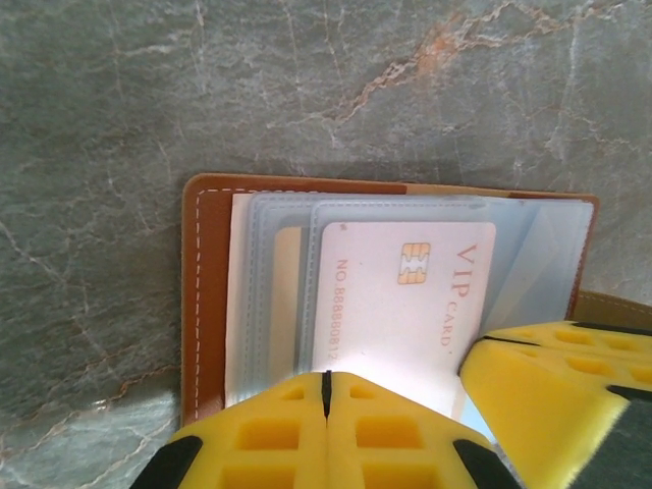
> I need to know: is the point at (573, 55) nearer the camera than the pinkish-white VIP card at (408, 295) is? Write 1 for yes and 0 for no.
0
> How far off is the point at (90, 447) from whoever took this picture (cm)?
around 9.0cm
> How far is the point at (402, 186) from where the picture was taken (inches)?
around 4.3in
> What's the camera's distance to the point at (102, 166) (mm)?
around 77mm
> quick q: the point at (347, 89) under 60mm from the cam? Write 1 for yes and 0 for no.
0
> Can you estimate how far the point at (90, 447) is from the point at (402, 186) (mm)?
around 99mm
